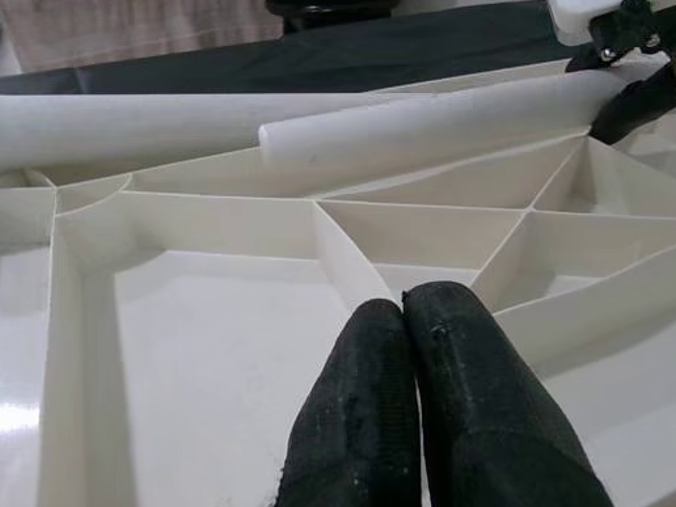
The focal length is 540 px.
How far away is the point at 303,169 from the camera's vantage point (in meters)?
0.288

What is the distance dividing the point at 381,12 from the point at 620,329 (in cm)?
94.9

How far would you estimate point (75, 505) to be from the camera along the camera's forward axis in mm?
167

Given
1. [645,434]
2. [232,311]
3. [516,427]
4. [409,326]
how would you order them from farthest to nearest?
[232,311] → [645,434] → [409,326] → [516,427]

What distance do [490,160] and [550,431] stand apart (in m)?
0.257

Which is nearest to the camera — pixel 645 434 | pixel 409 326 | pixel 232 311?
pixel 409 326

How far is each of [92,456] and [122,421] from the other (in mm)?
15

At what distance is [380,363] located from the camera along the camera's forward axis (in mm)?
73

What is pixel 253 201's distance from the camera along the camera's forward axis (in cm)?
27.1

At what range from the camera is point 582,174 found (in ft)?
1.027

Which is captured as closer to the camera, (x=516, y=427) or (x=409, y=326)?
(x=516, y=427)

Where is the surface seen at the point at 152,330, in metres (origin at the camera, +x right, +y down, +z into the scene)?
(-0.080, 0.034, 0.238)

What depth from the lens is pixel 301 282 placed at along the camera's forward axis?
10.27 inches

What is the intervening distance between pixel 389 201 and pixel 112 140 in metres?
0.156

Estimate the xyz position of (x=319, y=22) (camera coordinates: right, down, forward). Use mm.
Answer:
(-35, -434, 1015)

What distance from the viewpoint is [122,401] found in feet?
0.680

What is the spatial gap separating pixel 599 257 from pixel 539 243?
0.096 feet

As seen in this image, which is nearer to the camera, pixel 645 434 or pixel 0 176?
pixel 645 434

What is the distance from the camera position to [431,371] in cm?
7.2

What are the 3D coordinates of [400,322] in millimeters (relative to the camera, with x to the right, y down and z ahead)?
(10, 11, 85)

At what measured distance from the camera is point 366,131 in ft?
0.918

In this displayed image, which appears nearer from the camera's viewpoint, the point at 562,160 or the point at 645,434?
the point at 645,434

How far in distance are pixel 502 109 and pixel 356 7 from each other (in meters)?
0.806
